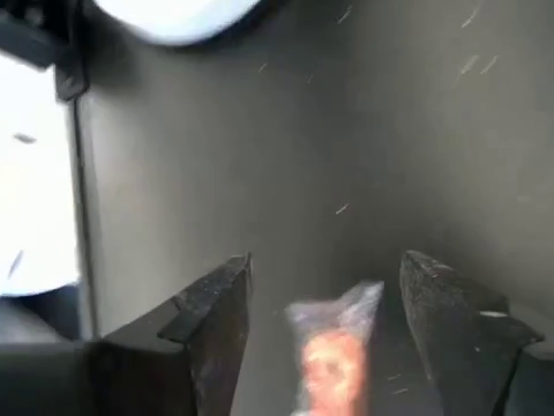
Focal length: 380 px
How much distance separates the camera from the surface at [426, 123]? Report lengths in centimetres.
~15.5 centimetres
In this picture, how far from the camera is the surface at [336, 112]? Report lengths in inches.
~6.7 inches
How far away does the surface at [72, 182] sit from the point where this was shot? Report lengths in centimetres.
~23.0 centimetres
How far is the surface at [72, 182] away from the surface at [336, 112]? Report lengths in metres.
~0.164 metres
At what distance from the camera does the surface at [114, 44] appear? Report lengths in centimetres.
~23.1 centimetres
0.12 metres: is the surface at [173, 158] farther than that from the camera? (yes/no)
Yes
